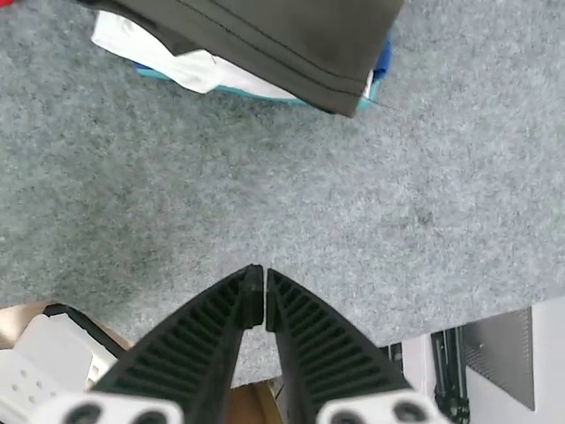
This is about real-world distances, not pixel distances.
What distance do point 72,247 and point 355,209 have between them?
0.620 ft

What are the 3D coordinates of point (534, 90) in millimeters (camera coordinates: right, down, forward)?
(193, -97, 317)

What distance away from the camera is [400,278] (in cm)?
31.9

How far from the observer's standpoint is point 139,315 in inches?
10.40

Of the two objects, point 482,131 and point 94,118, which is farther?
point 482,131

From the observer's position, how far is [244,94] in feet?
0.817

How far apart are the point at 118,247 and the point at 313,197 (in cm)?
13.3

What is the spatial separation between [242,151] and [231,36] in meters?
0.097

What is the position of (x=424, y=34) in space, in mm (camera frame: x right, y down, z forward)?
(93, -125, 281)

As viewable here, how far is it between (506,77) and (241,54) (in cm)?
23.3

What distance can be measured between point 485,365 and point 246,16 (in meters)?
1.125

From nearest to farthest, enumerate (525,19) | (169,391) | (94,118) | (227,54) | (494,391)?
(169,391) → (227,54) → (94,118) → (525,19) → (494,391)

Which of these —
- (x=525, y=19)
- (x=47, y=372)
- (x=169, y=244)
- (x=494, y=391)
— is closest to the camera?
(x=47, y=372)

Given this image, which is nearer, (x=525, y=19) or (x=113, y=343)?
(x=113, y=343)

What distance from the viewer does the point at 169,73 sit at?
20.9cm

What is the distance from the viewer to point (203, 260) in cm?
26.9

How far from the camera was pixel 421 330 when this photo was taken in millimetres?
336

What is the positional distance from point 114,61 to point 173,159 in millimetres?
64

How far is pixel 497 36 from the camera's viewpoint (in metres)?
0.298

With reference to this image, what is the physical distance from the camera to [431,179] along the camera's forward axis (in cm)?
30.8

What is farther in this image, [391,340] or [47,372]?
[391,340]

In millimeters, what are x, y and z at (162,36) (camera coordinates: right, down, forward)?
(-57, -79, 179)

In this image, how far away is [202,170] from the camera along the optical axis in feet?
0.841
